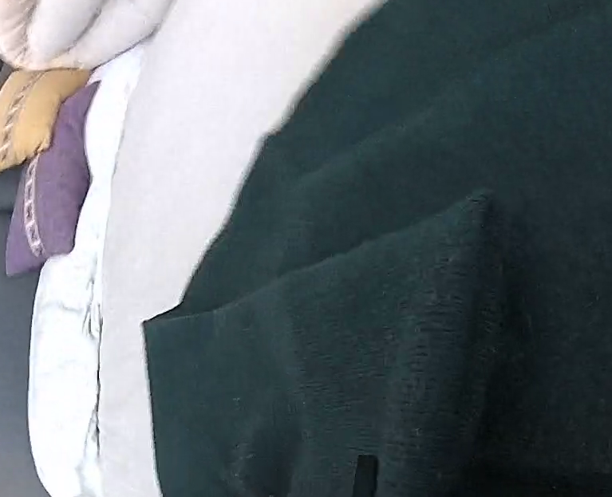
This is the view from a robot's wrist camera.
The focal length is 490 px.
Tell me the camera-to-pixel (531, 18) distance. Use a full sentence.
From the viewpoint of this photo, pixel (531, 18) is 0.158 m away.
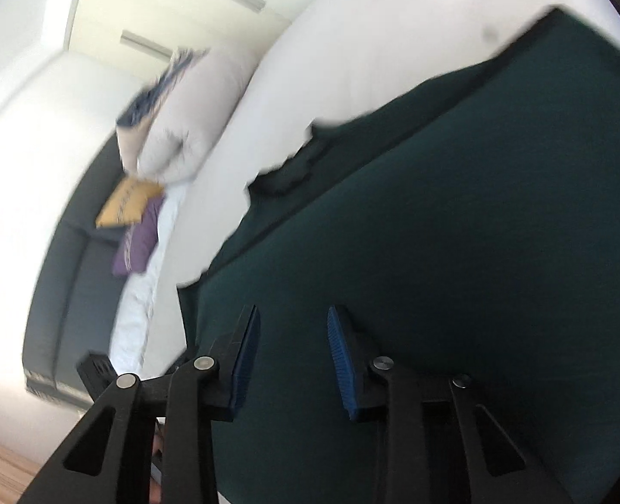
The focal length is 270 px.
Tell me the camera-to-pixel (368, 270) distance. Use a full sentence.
From the viewpoint of this photo, pixel (368, 270) is 0.112 m away.
